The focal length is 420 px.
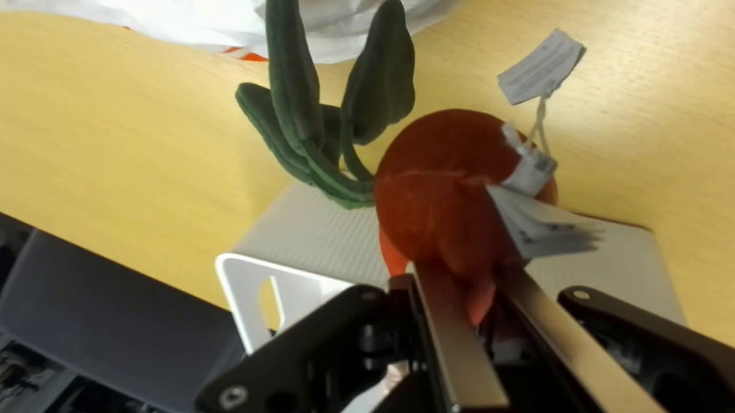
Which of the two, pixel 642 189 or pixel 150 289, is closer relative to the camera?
pixel 642 189

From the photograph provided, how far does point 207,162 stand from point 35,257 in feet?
1.66

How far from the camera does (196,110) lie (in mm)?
484

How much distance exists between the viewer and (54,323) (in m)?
0.77

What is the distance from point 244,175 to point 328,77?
0.19 m

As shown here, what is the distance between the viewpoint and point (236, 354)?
81.7cm

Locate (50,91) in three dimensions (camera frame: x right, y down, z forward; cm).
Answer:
(-40.9, -15.0, 54.0)

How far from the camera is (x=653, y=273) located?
0.35 meters

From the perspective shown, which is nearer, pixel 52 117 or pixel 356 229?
pixel 356 229

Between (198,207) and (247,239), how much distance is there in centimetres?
24.9

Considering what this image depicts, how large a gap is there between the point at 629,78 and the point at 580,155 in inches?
2.89

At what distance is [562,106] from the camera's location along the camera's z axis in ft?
1.13

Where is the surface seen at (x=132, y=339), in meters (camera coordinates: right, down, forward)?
(-0.440, 0.243, 0.784)

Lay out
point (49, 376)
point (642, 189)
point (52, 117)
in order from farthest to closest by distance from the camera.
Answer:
point (49, 376)
point (52, 117)
point (642, 189)

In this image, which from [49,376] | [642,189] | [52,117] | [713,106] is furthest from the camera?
[49,376]

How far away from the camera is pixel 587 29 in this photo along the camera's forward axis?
30.5 centimetres

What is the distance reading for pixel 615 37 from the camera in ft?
0.99

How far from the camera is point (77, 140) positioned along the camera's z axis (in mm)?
584

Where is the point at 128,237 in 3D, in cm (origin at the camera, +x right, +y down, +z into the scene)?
(-40.2, 4.8, 70.4)

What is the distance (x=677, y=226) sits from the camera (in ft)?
1.25

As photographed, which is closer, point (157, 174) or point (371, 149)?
point (371, 149)

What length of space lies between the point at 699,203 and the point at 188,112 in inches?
20.46

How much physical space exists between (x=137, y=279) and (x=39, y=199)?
0.683 ft
